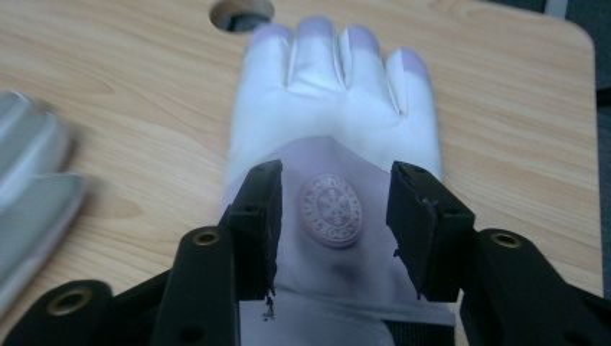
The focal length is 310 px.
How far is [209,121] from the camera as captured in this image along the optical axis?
0.624ft

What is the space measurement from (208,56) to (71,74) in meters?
0.09

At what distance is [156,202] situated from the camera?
16.5 cm

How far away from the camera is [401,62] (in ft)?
0.57

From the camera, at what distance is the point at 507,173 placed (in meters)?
0.17

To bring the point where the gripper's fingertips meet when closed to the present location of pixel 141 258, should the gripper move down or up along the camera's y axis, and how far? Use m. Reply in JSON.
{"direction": "down", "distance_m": 0.033}

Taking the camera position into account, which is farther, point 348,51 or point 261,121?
point 348,51

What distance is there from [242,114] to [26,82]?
164mm

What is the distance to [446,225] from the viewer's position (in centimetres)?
6.8

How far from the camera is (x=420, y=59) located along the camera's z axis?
181mm

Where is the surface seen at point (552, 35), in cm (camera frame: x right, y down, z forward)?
(18.2, -10.1, 22.7)

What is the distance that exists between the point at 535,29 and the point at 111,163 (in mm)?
303

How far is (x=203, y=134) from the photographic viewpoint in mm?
186

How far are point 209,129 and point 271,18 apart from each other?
11.1cm

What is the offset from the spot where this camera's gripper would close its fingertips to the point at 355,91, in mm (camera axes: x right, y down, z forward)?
(16, -49, 42)

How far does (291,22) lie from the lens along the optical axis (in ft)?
0.77

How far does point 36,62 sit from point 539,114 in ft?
1.10

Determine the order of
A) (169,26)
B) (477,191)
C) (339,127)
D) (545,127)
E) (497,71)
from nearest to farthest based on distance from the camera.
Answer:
(339,127) → (477,191) → (545,127) → (497,71) → (169,26)

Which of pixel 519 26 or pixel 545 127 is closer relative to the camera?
pixel 545 127

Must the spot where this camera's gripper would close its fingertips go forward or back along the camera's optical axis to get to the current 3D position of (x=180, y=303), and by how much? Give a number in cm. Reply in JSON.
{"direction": "back", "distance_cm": 6.1}

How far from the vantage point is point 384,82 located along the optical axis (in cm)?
16.4

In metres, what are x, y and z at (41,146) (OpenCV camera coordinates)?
(-0.134, -0.014, 0.158)

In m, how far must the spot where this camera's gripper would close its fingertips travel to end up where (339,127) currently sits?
0.04

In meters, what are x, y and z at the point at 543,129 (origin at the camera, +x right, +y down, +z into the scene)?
(0.146, -0.027, 0.188)

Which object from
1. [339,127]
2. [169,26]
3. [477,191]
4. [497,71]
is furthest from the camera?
[169,26]

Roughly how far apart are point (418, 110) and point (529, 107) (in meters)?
0.10

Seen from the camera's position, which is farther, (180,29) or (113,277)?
(180,29)
